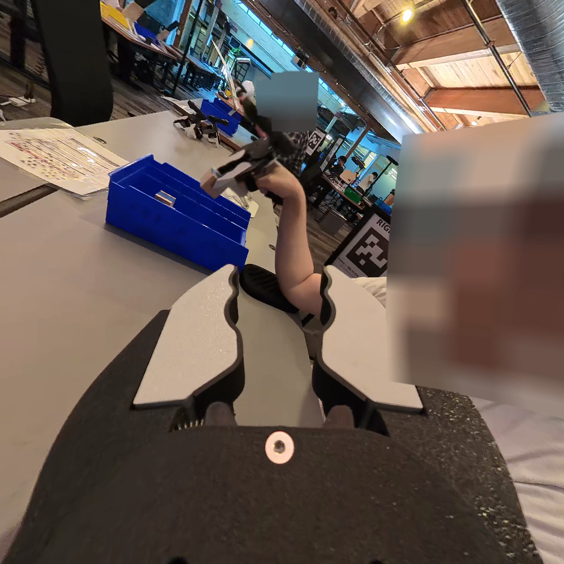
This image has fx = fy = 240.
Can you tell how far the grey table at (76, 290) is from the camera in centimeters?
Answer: 33.9 cm.
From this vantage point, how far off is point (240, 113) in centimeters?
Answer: 193.4 cm.
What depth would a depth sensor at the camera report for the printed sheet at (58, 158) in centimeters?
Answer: 51.9 cm.
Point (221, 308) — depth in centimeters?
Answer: 9.3 cm.
